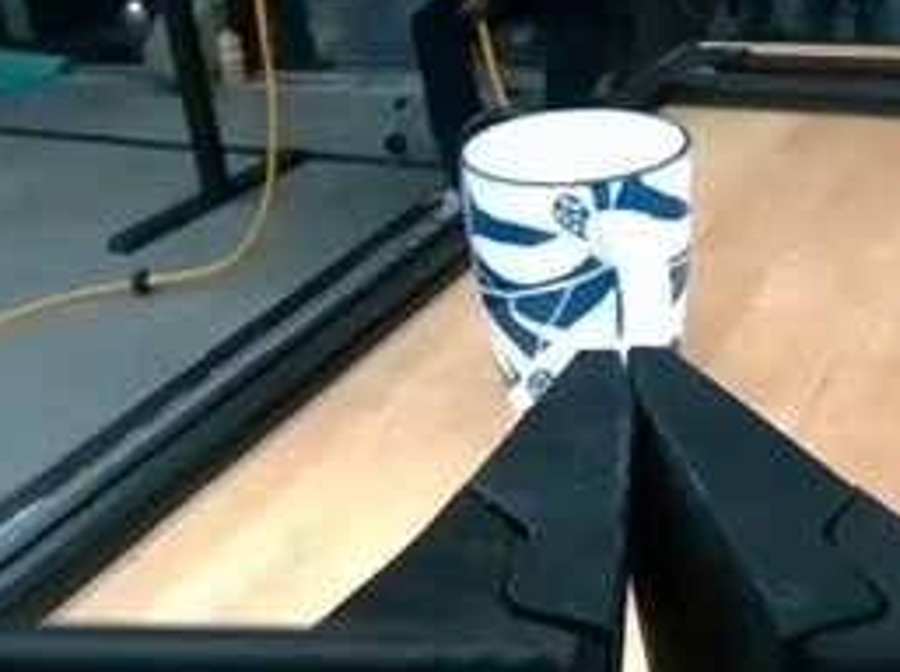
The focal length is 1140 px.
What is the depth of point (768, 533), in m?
0.07
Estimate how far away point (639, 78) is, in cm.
81.2
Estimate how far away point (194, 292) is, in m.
2.61
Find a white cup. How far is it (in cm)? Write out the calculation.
Position in the image: (579, 173)
Opposite edges: (474, 266), (687, 243)
Size in pixels = sqrt((687 - 474)^2 + (266 - 243)^2) = 214 px
Real size ≈ 7.6 cm
Distance from the camera = focal length * real size / size in pixels = 1140 * 7.6 / 214 = 40.5 cm
